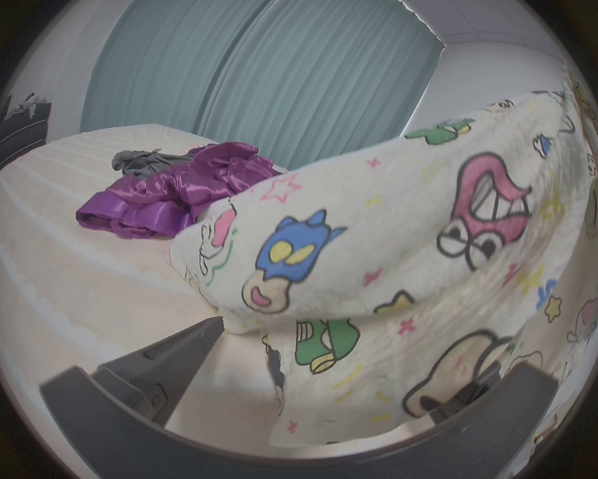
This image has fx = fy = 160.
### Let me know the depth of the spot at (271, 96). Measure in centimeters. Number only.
102.9

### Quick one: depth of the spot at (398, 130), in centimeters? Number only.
135.4

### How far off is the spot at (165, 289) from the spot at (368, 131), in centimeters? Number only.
184.1

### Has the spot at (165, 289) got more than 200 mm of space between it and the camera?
No.

